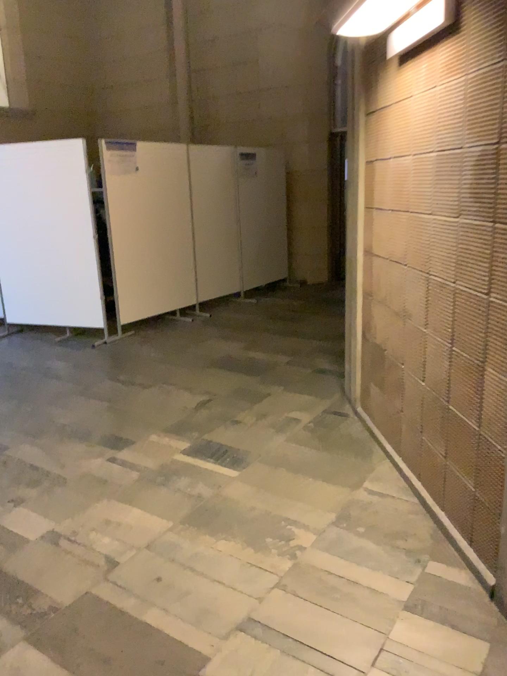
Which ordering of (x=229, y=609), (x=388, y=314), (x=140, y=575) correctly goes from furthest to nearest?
(x=388, y=314), (x=140, y=575), (x=229, y=609)

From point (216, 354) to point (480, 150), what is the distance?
327 centimetres

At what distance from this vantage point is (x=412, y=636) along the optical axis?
1.87 m

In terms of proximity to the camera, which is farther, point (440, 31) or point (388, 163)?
point (388, 163)

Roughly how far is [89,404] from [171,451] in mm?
991

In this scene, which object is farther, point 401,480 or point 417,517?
point 401,480

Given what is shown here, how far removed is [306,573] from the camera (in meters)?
2.17

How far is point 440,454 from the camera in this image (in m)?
2.44

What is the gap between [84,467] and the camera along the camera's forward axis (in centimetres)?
302

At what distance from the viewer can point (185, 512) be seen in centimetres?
260

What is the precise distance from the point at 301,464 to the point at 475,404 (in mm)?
1147

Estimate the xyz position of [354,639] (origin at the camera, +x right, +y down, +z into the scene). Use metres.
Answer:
(0.34, 1.02, 1.86)

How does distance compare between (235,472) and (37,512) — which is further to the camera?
(235,472)

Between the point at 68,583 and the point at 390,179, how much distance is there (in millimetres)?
2345

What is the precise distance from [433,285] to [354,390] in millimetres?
1404

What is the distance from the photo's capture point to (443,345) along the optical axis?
236 centimetres

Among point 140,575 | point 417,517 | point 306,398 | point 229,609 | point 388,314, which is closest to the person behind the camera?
point 229,609

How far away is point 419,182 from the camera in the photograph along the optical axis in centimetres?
249

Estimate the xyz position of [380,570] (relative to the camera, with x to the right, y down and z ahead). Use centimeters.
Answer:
(49, 93, 217)

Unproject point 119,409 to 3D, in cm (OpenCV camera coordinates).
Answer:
(-90, 53, 380)

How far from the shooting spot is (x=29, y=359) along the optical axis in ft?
16.2

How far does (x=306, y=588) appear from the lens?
2.09 metres

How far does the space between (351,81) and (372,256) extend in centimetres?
111
